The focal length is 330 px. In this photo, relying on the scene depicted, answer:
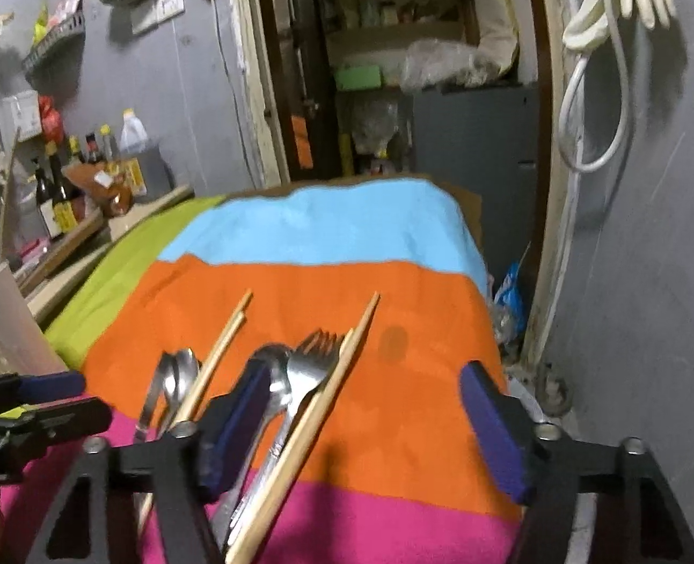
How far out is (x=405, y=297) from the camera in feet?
0.82

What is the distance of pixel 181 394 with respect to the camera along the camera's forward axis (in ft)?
0.66

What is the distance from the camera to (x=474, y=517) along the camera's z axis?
0.11 metres

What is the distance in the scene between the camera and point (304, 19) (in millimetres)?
1124

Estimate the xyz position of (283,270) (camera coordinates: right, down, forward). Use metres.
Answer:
(-0.061, -0.011, 0.312)

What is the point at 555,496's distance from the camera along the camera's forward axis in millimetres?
47

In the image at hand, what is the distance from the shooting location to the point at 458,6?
1305 millimetres

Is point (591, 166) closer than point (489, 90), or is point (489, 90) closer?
point (591, 166)

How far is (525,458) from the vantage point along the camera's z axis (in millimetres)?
61

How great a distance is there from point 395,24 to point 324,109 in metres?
0.76

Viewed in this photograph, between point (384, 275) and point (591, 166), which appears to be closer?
point (384, 275)

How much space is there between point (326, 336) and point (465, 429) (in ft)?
0.39

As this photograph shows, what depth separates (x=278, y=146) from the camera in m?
0.74

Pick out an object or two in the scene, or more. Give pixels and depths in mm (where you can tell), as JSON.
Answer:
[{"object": "fork", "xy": [311, 374], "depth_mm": 192}, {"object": "doorway", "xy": [397, 53]}]

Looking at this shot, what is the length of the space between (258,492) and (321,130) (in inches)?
58.61

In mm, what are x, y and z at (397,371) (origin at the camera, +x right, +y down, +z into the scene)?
(31, 55, 197)

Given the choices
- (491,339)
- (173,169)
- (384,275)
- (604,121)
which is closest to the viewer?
(491,339)

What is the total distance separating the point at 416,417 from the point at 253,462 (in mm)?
94
